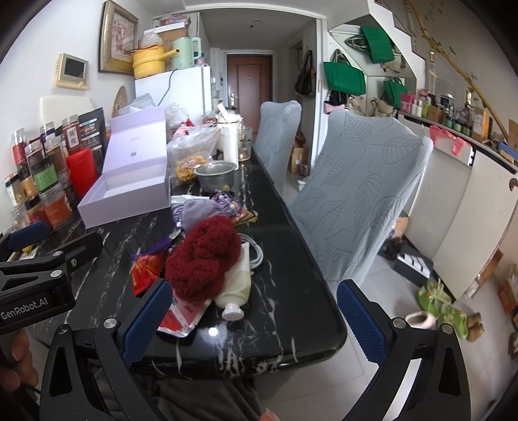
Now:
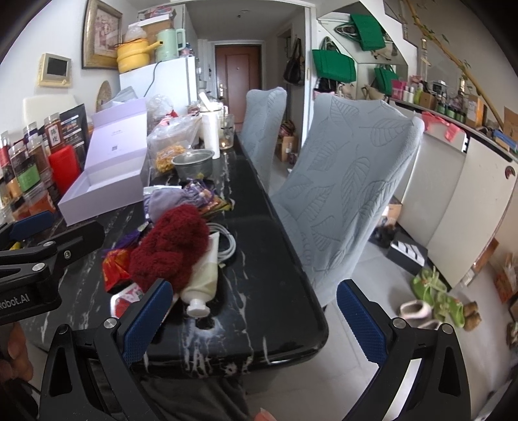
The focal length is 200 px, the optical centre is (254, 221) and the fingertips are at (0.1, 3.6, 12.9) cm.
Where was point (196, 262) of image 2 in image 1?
[229, 270]
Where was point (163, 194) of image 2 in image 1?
[196, 205]
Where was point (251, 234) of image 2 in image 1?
[272, 244]
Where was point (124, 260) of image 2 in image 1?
[155, 266]
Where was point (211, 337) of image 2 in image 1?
[244, 338]
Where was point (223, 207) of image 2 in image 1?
[251, 218]
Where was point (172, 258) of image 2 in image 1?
[210, 266]
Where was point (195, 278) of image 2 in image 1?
[229, 285]
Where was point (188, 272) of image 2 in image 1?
[222, 279]
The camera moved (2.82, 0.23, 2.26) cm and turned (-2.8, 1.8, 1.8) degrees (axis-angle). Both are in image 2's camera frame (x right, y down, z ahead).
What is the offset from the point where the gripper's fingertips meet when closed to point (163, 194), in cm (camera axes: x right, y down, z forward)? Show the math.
In image 1: (196, 205)
Lens distortion: too large to triangulate
Estimated depth ~ 22.8 cm
Right of the camera ~ -11.3 cm
Down from the camera ~ -3.3 cm
Offset = (right, down, depth) - fingertips = (-11.3, -3.3, 22.8) - (0.1, 3.6, 12.9) = (-11.4, -6.9, 9.9) cm
Would the fingertips close on that exact spot? no
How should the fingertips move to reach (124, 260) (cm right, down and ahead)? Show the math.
In image 1: (155, 266)
Lens distortion: too large to triangulate
Estimated depth ~ 20.9 cm
Right of the camera ~ -16.3 cm
Down from the camera ~ 4.9 cm
Offset = (right, down, depth) - fingertips = (-16.3, 4.9, 20.9) - (0.1, 3.6, 12.9) = (-16.4, 1.3, 8.0) cm
Would the fingertips close on that exact spot? no
